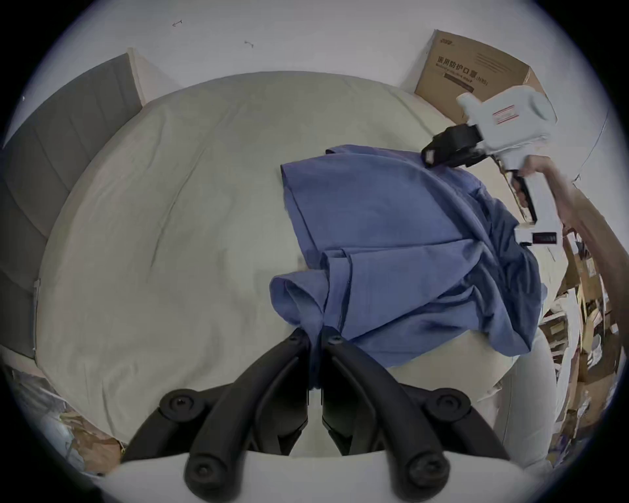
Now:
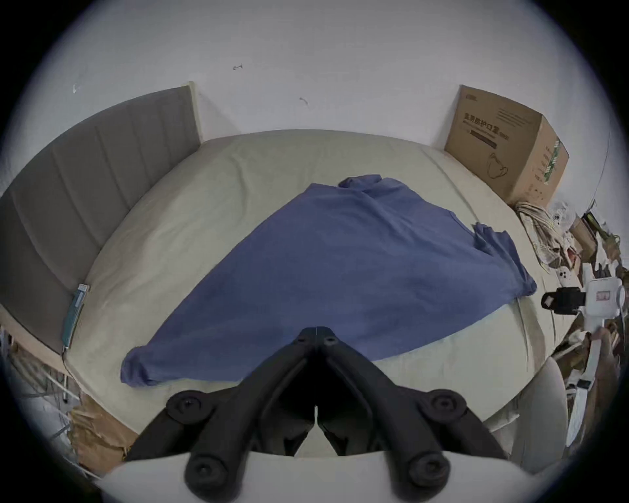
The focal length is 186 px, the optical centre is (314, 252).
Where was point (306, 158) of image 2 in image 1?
[237, 97]
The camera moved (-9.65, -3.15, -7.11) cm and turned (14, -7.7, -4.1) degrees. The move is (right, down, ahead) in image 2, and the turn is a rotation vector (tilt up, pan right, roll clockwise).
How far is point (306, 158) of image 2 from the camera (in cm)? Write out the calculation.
Same point in image 1: (237, 97)
Lens distortion: too large to triangulate
Depth by eye ≈ 54.6 cm
